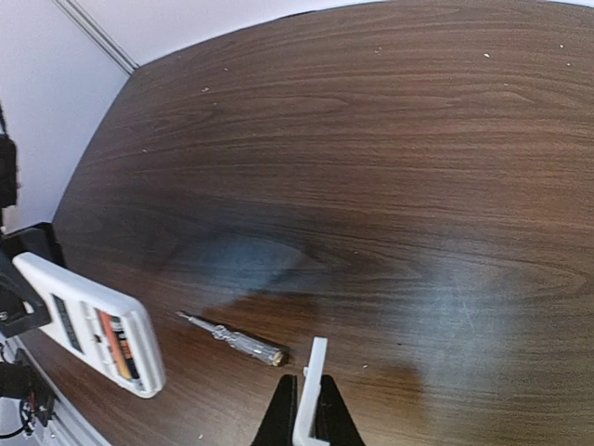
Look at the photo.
Does the spot at pixel (568, 144) or the spot at pixel (56, 115) sit farther from the camera? the spot at pixel (56, 115)
Check whether the distance from the camera to the spot at pixel (203, 374) is below 0.5 m. Answer yes or no. yes
Is the spot at pixel (127, 336) less than 0.18 m out from the lens? Answer yes or no. yes
How far away from the viewer does the spot at pixel (238, 193) sit in m? No need to be exact. around 0.34 m
